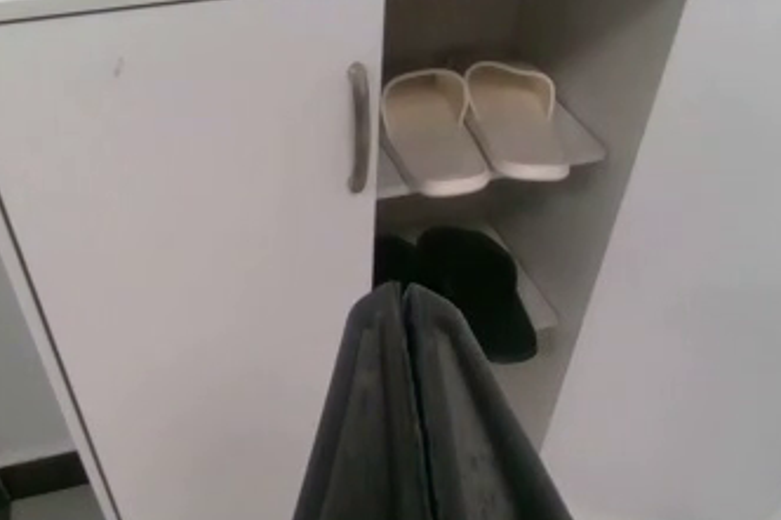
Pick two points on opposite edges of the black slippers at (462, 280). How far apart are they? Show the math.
Actual size ≈ 18.3 cm
Edge pixels: (393, 235), (533, 327)
Size in the image = √((533 - 393)² + (327 - 235)²) = 168 px
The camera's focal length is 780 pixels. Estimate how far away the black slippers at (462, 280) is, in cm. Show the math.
Distance from the camera = focal length · actual size / size in the image = 780 · 18.3 / 168 = 85.0 cm
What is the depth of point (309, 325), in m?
0.593
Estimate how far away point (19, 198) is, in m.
0.444
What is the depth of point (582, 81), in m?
0.649
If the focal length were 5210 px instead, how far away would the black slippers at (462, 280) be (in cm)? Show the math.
Distance from the camera = focal length · actual size / size in the image = 5210 · 18.3 / 168 = 567.5 cm
